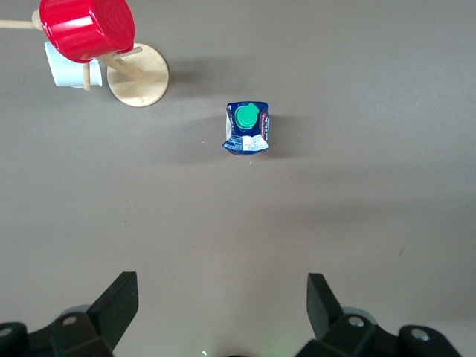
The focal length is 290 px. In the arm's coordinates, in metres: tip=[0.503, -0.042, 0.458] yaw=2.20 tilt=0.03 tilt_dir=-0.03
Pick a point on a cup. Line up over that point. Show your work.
Cup: pixel (67, 72)
Where the gripper would land: (240, 186)
Offset right in the image ≈ -0.252 m
Offset up in the image ≈ 0.199 m
Image right, in the arm's axes = (cos(yaw), sin(yaw)) = (cos(2.20), sin(2.20)) = (-0.589, 0.808)
Image up, in the arm's axes = (-sin(yaw), cos(yaw)) = (-0.808, -0.589)
Move = offset right · image right + offset up · image up = -0.252 · (-0.589, 0.808) + 0.199 · (-0.808, -0.589) = (-0.012, -0.321) m
New position = tip + move = (0.503, -0.042) + (-0.012, -0.321) = (0.491, -0.363) m
Distance to move = √((-0.012)² + (-0.321)²) = 0.321 m
Lined up before moving (within 0.02 m)? 0.321 ≥ 0.02, so no
